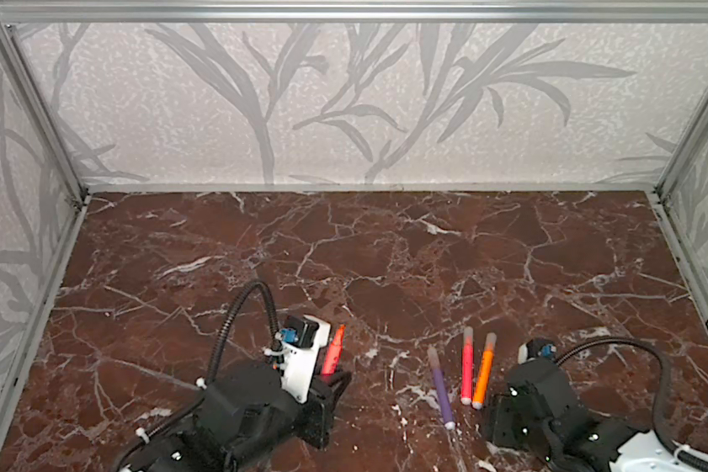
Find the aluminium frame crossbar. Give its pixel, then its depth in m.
(342, 10), 0.971 m
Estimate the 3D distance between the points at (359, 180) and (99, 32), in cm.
55.2
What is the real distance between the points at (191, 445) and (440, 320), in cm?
52.7
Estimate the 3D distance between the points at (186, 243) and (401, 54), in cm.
51.8
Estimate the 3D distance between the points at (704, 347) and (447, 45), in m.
0.656
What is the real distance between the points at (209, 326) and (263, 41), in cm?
48.5
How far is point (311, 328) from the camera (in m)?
0.684
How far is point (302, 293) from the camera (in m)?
1.084
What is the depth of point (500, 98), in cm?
112.9
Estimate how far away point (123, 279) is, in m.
1.107
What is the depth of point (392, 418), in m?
0.935
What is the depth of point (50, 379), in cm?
97.4
